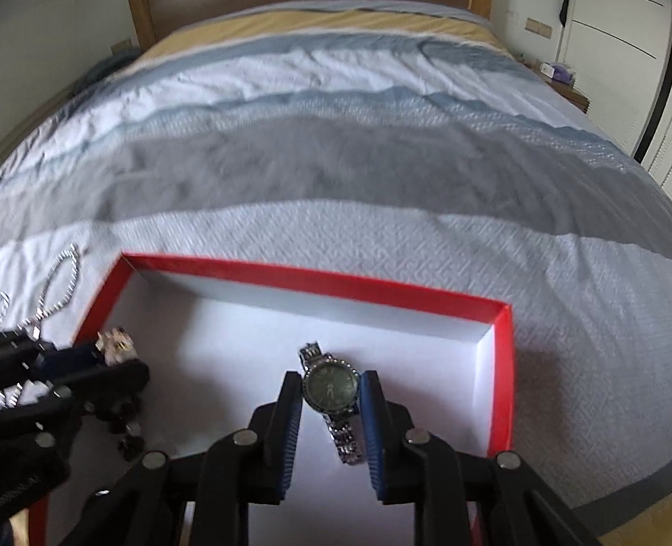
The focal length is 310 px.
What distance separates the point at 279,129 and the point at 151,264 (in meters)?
0.200

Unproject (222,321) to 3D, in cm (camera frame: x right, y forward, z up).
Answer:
(-6.0, 15.3, -2.5)

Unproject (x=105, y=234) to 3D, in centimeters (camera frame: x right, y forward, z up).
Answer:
(-19.6, 20.4, 3.8)

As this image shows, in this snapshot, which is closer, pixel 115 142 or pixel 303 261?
pixel 303 261

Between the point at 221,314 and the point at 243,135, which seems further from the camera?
the point at 243,135

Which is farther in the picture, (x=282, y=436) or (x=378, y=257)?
(x=378, y=257)

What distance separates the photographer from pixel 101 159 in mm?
299

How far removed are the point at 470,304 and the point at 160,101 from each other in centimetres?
58.3

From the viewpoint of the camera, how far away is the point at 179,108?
0.366m

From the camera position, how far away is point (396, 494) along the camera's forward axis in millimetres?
58

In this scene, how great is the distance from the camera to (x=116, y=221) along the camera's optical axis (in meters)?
0.212

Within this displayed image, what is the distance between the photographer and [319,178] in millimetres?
218

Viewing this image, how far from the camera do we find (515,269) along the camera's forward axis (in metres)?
0.164

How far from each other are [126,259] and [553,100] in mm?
741

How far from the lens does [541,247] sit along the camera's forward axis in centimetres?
17.4

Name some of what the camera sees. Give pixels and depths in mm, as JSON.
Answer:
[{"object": "silver watch", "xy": [330, 388], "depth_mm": 120}, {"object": "box", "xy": [315, 278], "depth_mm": 127}]

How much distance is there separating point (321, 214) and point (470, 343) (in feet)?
0.383

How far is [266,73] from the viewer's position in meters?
0.441
